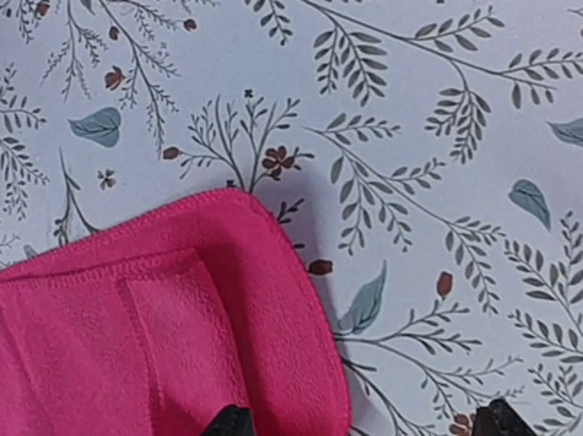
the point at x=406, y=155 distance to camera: 7.6 inches
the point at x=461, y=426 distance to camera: 7.3 inches
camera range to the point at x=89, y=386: 9.0 inches
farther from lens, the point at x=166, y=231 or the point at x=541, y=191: the point at x=166, y=231
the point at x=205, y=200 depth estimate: 8.3 inches
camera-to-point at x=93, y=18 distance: 9.2 inches
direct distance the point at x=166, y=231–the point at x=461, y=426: 6.0 inches
